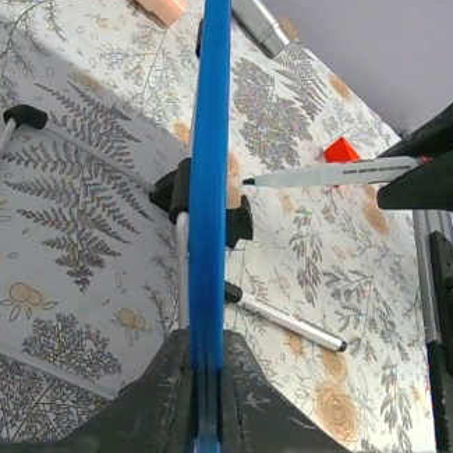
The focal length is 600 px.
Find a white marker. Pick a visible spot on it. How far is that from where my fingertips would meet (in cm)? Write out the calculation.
Where the fingertips would meet: at (206, 345), depth ≈ 14.9 cm
White marker: at (374, 172), depth ≈ 26.6 cm
Ahead = object depth - fingertip depth = 26.6 - 14.9 = 11.7 cm
Right of the fingertips ≈ 7.3 cm
Down from the fingertips ≈ -6.2 cm
Straight-line distance = √(ahead² + right² + down²) = √(11.7² + 7.3² + (-6.2)²) = 15.1 cm
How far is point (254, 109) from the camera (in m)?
0.548
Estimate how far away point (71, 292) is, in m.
0.305
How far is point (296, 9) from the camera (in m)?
0.733
